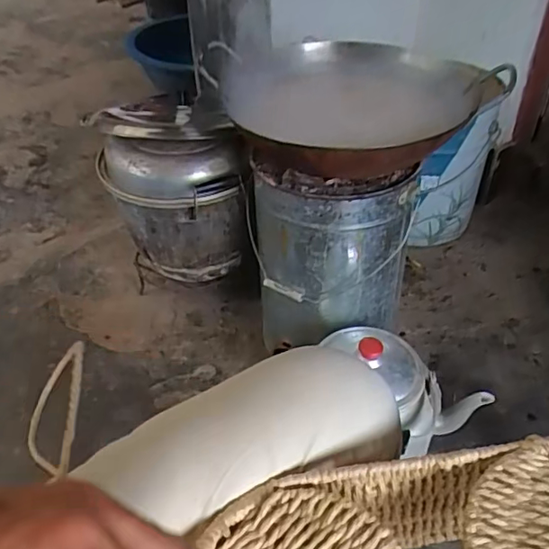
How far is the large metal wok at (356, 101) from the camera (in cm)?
81.9
